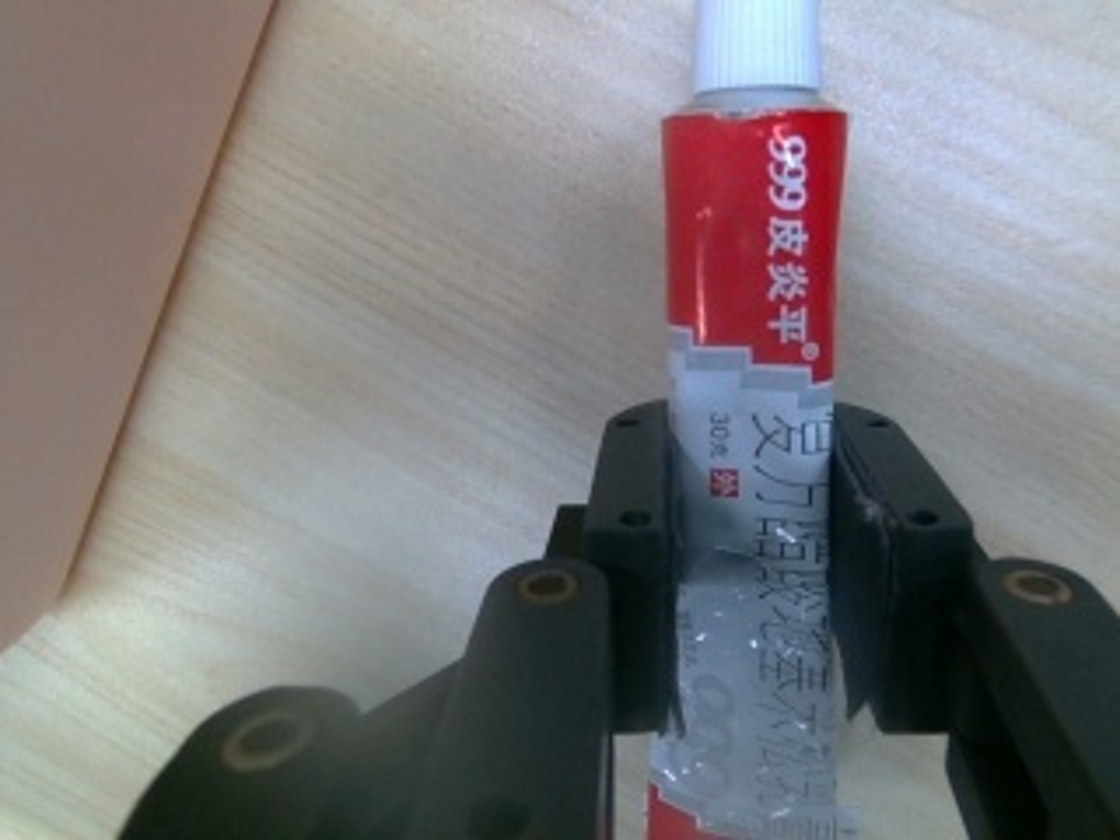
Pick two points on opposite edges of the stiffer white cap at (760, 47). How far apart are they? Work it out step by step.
True size ≈ 1.3 cm
Edge pixels: (694, 47), (817, 47)
Size in pixels = 817 - 694 = 123 px
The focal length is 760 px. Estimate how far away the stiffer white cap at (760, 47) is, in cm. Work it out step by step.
Distance = focal length * true size / size in pixels = 760 * 1.3 / 123 = 8.0 cm
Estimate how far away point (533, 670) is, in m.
0.06
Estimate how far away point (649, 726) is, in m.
0.08
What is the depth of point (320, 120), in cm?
11.1
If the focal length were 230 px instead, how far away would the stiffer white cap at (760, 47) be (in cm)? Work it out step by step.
Distance = focal length * true size / size in pixels = 230 * 1.3 / 123 = 2.4 cm
